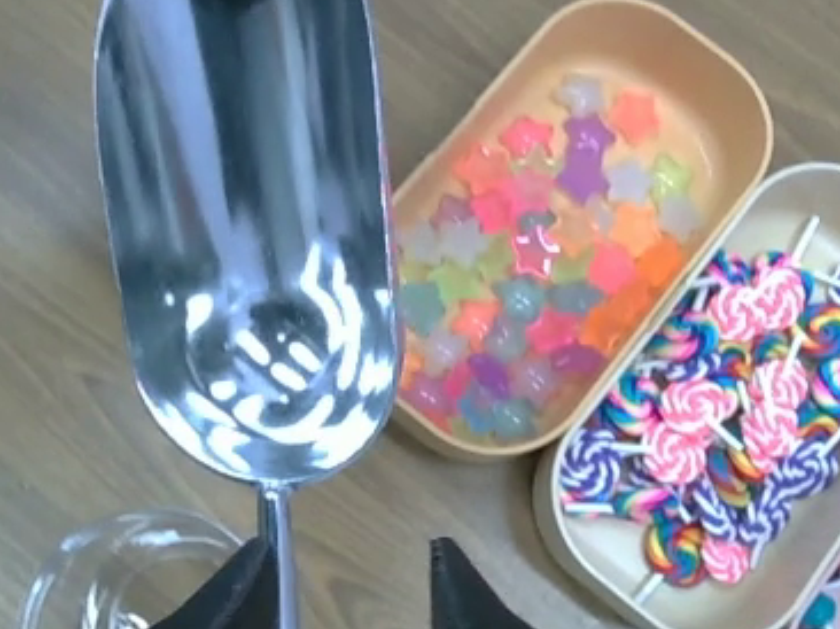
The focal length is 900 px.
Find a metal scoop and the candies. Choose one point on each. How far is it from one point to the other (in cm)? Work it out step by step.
Metal scoop: at (249, 230), depth ≈ 18.2 cm
Candies: at (540, 267), depth ≈ 36.0 cm
Gap across the image ≈ 9.3 cm
Depth gap = 36.0 − 18.2 = 17.8 cm
Total distance = √(gap across the image² + depth gap²) = √(9.3² + 17.8²) = 20.1 cm
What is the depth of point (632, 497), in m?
0.331
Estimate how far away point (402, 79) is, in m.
0.382
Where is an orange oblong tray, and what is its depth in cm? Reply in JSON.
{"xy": [724, 83], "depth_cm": 35.3}
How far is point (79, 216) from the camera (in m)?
0.364
